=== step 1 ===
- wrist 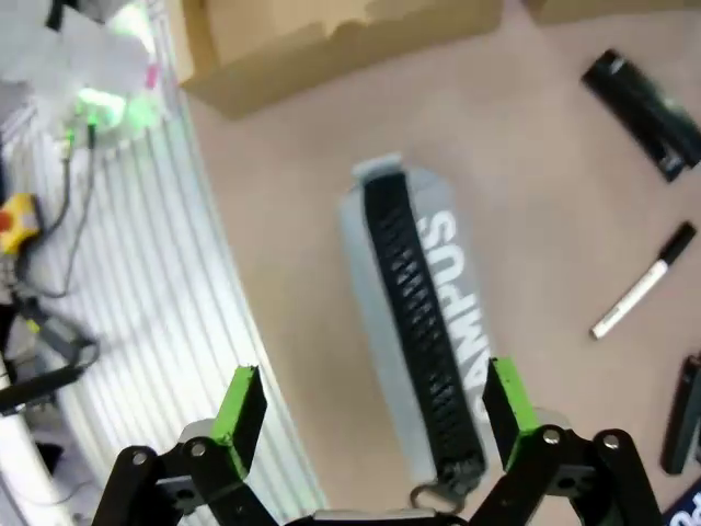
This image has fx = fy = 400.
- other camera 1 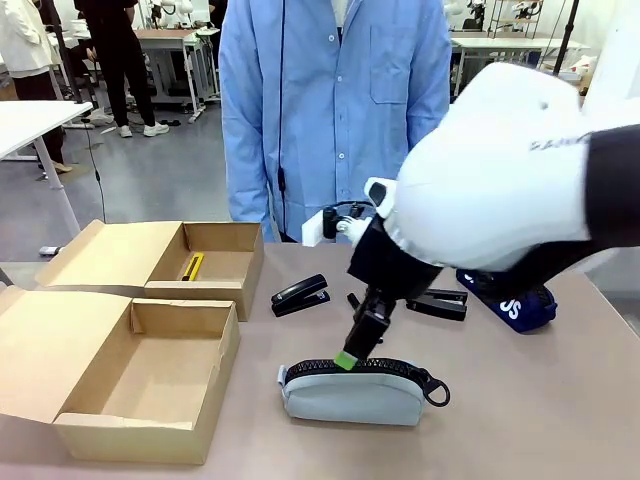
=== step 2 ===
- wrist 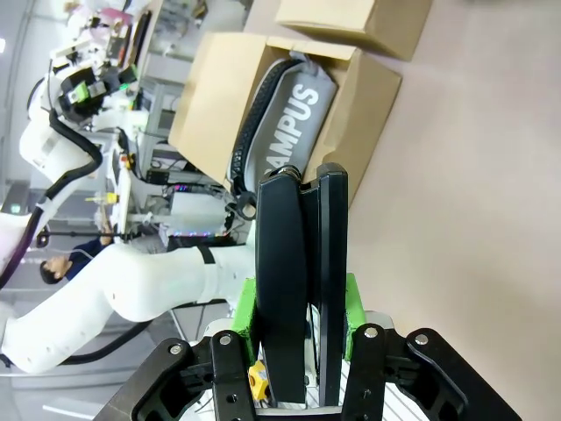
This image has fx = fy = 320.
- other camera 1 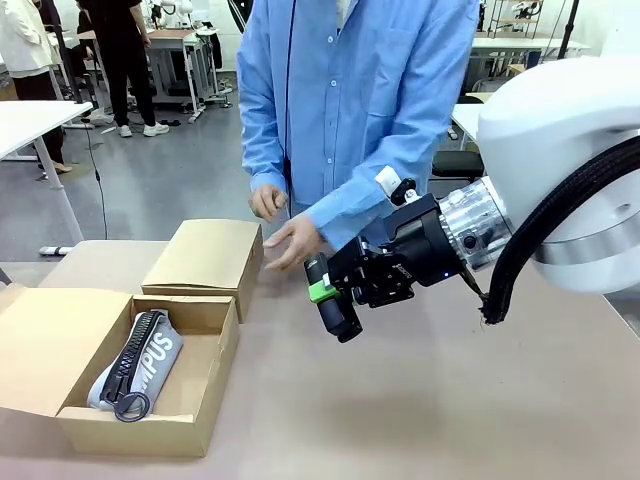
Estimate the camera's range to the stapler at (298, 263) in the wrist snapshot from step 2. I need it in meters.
The depth at the stapler at (298, 263) in the wrist snapshot from step 2 is 0.119 metres.
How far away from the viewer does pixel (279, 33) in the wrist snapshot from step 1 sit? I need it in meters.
Measured from the camera, pixel (279, 33) in the wrist snapshot from step 1 is 0.307 metres away.
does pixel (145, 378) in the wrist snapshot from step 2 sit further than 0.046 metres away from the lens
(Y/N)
Y.
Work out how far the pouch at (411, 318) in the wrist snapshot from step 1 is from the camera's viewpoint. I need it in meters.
The image puts the pouch at (411, 318) in the wrist snapshot from step 1 at a depth of 0.231 metres.
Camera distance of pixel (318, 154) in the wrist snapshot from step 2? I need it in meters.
The image puts pixel (318, 154) in the wrist snapshot from step 2 at a depth of 0.342 metres.
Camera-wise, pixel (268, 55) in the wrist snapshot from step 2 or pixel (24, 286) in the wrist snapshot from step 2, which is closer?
Of pixel (268, 55) in the wrist snapshot from step 2 and pixel (24, 286) in the wrist snapshot from step 2, nearest the camera position is pixel (268, 55) in the wrist snapshot from step 2.
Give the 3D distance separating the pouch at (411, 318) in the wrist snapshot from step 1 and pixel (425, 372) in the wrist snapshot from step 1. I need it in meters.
The distance of the pouch at (411, 318) in the wrist snapshot from step 1 from pixel (425, 372) in the wrist snapshot from step 1 is about 0.034 metres.
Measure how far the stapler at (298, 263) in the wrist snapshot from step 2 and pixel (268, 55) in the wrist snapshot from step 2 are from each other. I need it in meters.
Straight-line distance, the stapler at (298, 263) in the wrist snapshot from step 2 to pixel (268, 55) in the wrist snapshot from step 2: 0.405 metres.
